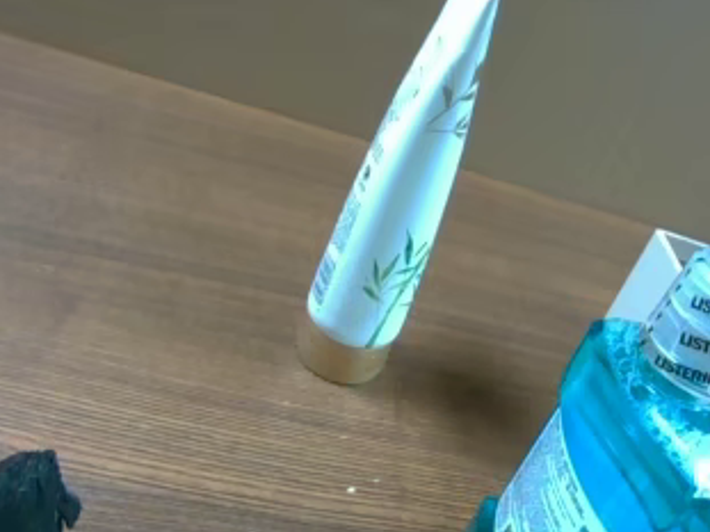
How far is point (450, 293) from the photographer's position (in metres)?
0.470

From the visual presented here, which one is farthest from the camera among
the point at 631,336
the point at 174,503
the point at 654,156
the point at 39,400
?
the point at 654,156

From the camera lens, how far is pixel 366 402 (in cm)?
36.8

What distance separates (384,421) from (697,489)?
7.43 inches

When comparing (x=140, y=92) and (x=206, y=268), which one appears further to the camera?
(x=140, y=92)

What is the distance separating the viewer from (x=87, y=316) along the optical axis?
0.361 meters

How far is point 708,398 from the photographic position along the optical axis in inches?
7.60

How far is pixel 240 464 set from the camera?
0.317 metres

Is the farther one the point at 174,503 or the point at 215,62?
the point at 215,62

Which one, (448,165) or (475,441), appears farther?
(475,441)

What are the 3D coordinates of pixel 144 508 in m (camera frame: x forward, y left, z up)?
(0.288, 0.077, -0.090)

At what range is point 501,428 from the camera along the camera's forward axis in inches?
14.97

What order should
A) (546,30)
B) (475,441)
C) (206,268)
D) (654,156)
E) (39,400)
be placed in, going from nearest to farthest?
(39,400) → (475,441) → (206,268) → (546,30) → (654,156)

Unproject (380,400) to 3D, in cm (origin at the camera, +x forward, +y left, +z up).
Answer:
(37.1, -1.3, -6.6)

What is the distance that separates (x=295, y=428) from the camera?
13.45 inches

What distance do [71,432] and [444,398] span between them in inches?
6.97

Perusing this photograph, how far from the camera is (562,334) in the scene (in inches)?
18.46

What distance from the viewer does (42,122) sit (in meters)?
0.494

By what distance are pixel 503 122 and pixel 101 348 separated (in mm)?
391

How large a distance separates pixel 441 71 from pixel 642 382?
0.473ft

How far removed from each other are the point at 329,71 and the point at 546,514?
1.437 feet

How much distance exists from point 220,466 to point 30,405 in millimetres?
79

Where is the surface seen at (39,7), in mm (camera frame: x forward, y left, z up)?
(572, 237, 196)
